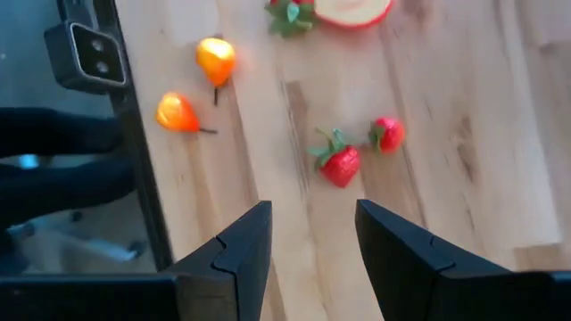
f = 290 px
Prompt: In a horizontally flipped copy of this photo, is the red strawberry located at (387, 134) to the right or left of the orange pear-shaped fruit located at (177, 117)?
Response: left

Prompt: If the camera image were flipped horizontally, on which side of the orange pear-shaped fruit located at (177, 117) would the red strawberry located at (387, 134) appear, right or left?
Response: left

